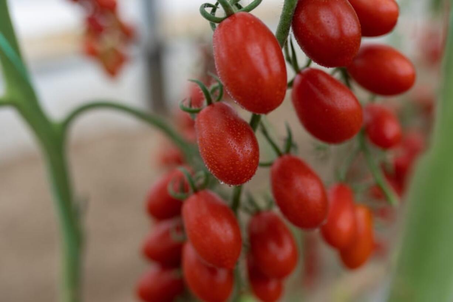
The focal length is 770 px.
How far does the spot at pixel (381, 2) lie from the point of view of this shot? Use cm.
33.2
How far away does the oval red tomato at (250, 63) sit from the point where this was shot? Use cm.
29.0
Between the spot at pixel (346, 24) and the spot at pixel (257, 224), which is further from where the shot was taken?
spot at pixel (257, 224)
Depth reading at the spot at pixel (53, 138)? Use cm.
42.9
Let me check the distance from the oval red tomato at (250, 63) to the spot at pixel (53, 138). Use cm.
17.7
